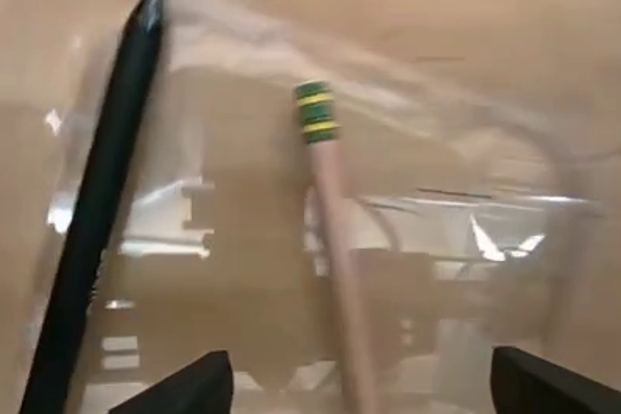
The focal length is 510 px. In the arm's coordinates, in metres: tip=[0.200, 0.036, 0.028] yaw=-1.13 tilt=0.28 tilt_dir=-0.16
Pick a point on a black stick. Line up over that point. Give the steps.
Black stick: at (91, 249)
Spot straight below the gripper: (332, 332)
Gap right in the image ≈ -0.065 m
Gap up in the image ≈ 0.025 m
Image right, in the arm's axes = (cos(yaw), sin(yaw)) = (cos(-1.13), sin(-1.13)) = (0.427, -0.904)
Image up, in the arm's axes = (-sin(yaw), cos(yaw)) = (0.904, 0.427)
Move = gap right × image right + gap up × image up = -0.065 × (0.427, -0.904) + 0.025 × (0.904, 0.427) = (-0.005, 0.069) m
New position = tip + move = (0.200, 0.036) + (-0.005, 0.069) = (0.195, 0.105) m
Distance to move = √((-0.005)² + 0.069²) = 0.069 m
Lined up before moving (within 0.02 m)? 0.069 ≥ 0.02, so no
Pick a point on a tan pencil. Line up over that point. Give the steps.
Tan pencil: at (356, 344)
Spot straight below the gripper: (332, 332)
Gap right in the image ≈ 0.007 m
Gap up in the image ≈ -0.004 m
Image right, in the arm's axes = (cos(yaw), sin(yaw)) = (cos(-1.13), sin(-1.13)) = (0.427, -0.904)
Image up, in the arm's axes = (-sin(yaw), cos(yaw)) = (0.904, 0.427)
Move = gap right × image right + gap up × image up = 0.007 × (0.427, -0.904) + (-0.004) × (0.904, 0.427) = (-0.001, -0.008) m
New position = tip + move = (0.200, 0.036) + (-0.001, -0.008) = (0.199, 0.028) m
Distance to move = √((-0.001)² + (-0.008)²) = 0.008 m
Lined up before moving (within 0.02 m)? 0.008 < 0.02, so yes
